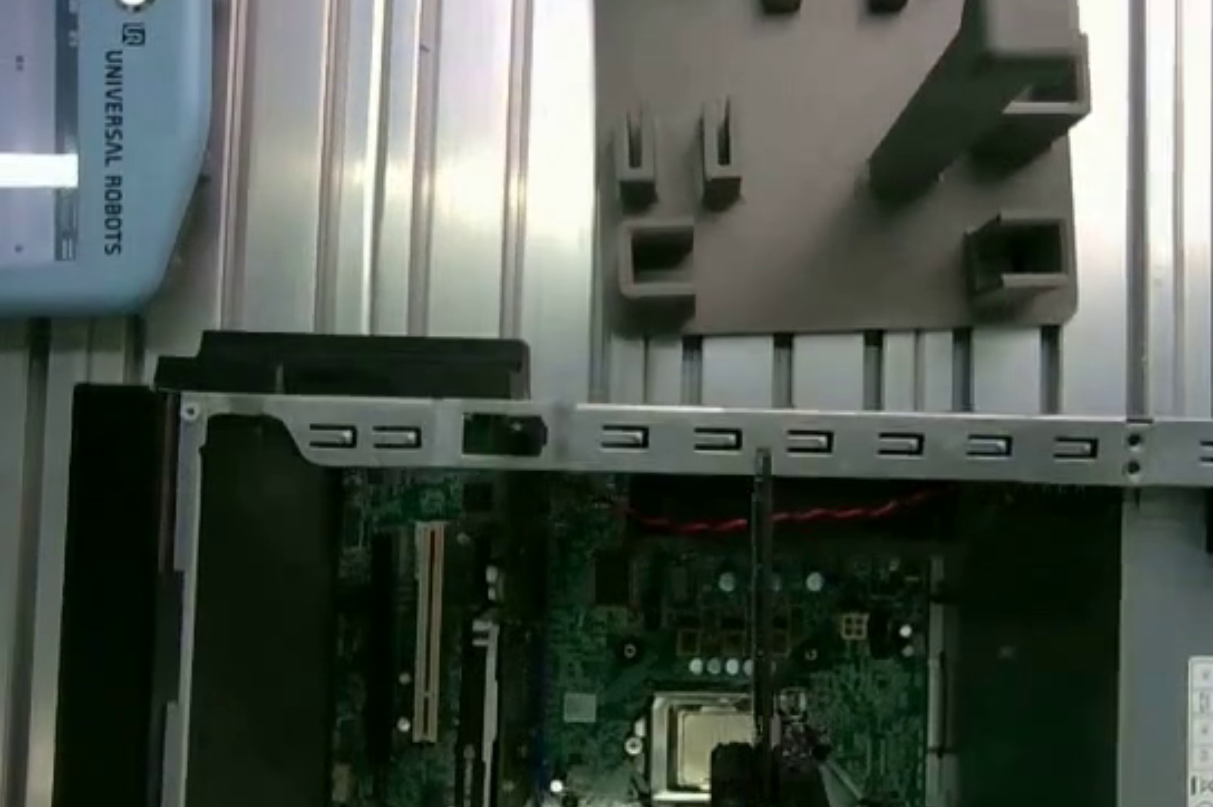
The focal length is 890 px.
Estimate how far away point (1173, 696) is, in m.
0.230
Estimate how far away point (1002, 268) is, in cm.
37.0
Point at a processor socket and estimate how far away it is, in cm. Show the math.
Location: (690, 723)
Opposite edges: (701, 692), (701, 803)
Apparent size = 803 - 692 = 111 px
Real size ≈ 4.5 cm
Distance from the camera = focal length * real size / apparent size = 890 * 4.5 / 111 = 36.1 cm
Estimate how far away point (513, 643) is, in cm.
30.1
